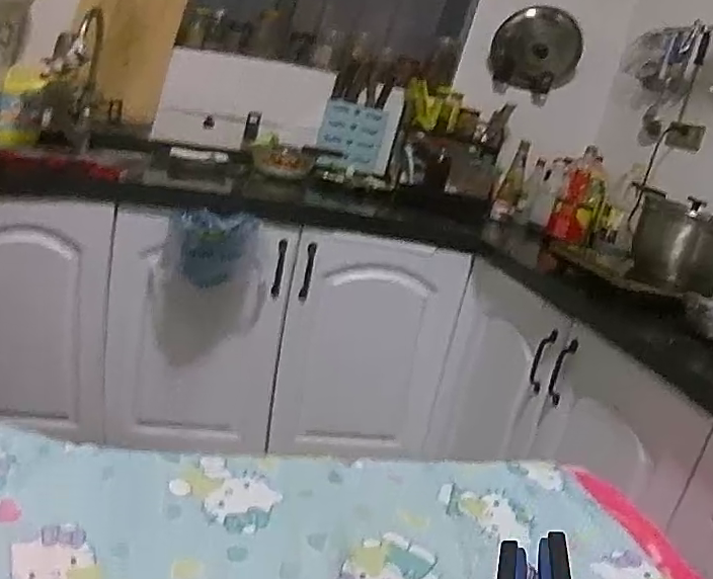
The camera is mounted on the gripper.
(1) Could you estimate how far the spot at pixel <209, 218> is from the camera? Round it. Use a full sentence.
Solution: The distance between the lens and the spot at pixel <209, 218> is 1.3m.
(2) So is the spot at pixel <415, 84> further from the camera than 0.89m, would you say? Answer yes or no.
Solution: yes
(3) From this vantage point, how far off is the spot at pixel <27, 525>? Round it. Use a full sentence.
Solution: The distance between the camera and the spot at pixel <27, 525> comes out to 0.5m.
